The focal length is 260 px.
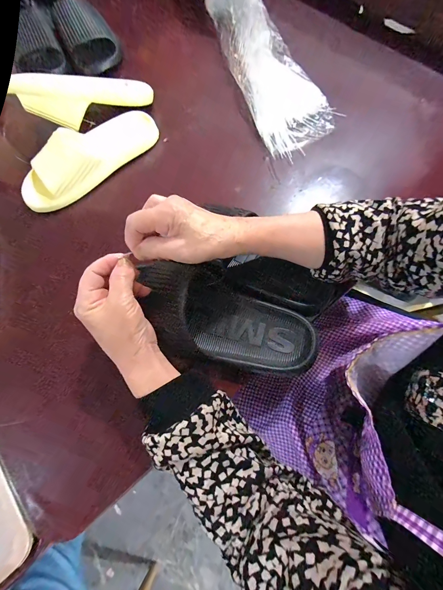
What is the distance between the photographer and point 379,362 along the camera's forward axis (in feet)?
0.992

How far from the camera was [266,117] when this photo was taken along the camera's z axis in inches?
17.88

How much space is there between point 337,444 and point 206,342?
0.284 m

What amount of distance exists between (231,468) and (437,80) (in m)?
0.751

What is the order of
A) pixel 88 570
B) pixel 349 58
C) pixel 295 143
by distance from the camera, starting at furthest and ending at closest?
1. pixel 88 570
2. pixel 349 58
3. pixel 295 143

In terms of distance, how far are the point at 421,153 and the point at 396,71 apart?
0.759ft

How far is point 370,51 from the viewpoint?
0.535 m

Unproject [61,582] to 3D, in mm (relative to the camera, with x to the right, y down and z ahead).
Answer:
(-338, 606, 546)

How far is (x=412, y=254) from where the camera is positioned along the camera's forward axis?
272 mm

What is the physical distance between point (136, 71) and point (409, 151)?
27.37 inches

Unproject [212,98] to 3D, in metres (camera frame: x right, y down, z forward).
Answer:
(-0.018, -0.371, 0.490)

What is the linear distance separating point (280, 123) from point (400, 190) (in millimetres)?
547

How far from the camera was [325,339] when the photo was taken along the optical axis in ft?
1.758

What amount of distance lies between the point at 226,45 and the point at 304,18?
0.670 ft

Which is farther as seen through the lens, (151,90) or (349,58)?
(349,58)

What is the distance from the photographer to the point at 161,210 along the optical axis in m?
0.248

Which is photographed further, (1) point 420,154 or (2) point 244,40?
(1) point 420,154

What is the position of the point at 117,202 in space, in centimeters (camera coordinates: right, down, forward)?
(-19.5, -17.5, 48.7)

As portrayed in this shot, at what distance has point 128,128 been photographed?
0.457 m

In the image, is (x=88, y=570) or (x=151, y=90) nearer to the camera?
(x=151, y=90)

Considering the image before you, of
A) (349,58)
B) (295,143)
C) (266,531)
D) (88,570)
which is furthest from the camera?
(88,570)

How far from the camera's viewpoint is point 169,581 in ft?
2.771

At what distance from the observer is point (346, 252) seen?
0.928 ft
